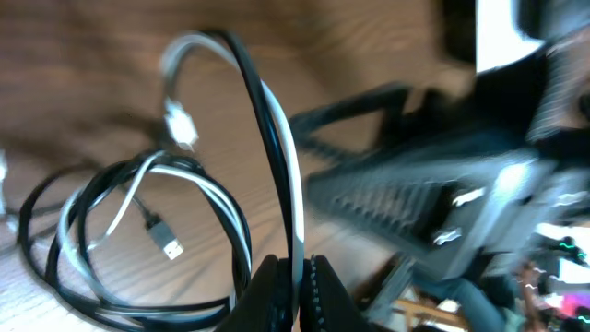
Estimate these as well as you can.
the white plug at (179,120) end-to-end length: 47 millimeters
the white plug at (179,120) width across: 22 millimeters
